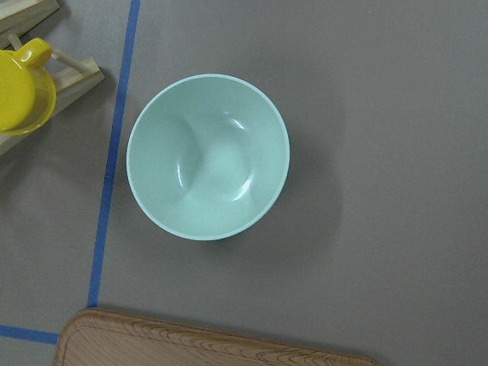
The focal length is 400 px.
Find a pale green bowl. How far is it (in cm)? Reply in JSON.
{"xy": [208, 150], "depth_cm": 37.1}
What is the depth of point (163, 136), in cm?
35.3
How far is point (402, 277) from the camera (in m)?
0.338
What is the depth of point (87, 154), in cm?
39.4
